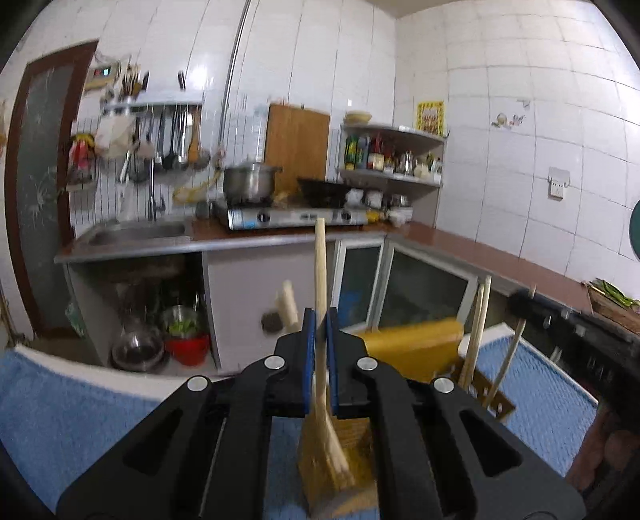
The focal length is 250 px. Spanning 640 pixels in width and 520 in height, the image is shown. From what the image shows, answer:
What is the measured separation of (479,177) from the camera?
1.271 m

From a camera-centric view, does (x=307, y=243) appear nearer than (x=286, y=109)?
Yes

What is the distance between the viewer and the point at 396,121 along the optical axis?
177.1cm

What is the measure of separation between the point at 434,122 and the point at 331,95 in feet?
2.521

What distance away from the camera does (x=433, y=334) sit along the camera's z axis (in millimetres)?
161

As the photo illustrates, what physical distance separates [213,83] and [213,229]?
0.883m

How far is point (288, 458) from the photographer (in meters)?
0.185

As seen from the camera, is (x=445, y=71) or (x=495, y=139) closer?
(x=495, y=139)

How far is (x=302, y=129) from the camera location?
1420 mm

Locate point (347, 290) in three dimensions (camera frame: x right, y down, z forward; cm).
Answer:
(14.8, 18.6, 127.7)

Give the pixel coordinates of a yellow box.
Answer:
(336, 460)

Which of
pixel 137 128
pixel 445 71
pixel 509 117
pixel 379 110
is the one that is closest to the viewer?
pixel 137 128

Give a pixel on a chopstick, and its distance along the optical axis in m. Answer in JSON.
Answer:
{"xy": [321, 272], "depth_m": 0.137}

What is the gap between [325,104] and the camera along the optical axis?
57.49 inches

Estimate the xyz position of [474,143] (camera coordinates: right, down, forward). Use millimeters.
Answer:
(1006, -723, 1252)

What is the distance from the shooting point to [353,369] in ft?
0.255

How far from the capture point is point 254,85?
118.2 centimetres

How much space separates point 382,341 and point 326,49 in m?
1.903

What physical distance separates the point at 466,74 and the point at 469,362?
1896 millimetres
